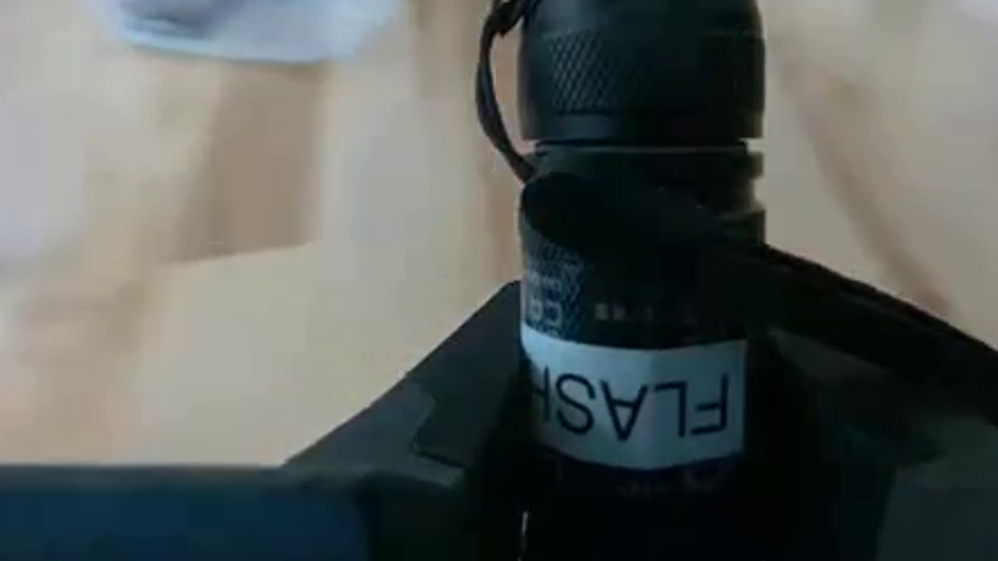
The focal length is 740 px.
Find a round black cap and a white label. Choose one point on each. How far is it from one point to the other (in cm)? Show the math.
Round black cap: at (643, 53), depth ≈ 7.3 cm
White label: at (637, 408), depth ≈ 7.4 cm
Offset across the image ≈ 3.6 cm
Depth offset = 7.4 - 7.3 = 0.1 cm
Distance = sqrt(offset across the image^2 + depth offset^2) = sqrt(3.6^2 + 0.1^2) = 3.6 cm
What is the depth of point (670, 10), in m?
0.073
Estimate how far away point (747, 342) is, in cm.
7.9
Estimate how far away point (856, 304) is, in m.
0.074
